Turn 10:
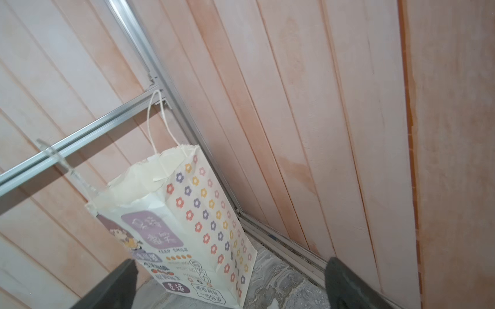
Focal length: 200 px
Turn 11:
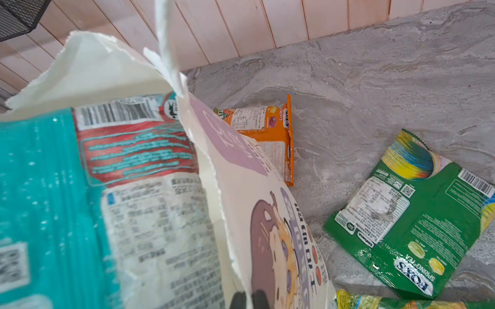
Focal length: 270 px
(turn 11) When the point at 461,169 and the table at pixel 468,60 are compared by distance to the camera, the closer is the point at 461,169.
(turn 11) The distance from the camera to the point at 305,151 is 43.3 cm.
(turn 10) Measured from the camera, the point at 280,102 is 25.6 cm away.
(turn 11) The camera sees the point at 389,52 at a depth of 45.0 cm.
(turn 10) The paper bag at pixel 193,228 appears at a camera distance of 27.6 cm.
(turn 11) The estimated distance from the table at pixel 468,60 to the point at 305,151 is 26.9 cm.
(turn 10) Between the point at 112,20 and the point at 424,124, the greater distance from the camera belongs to the point at 112,20.
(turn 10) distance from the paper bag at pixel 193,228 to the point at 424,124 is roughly 27.2 cm
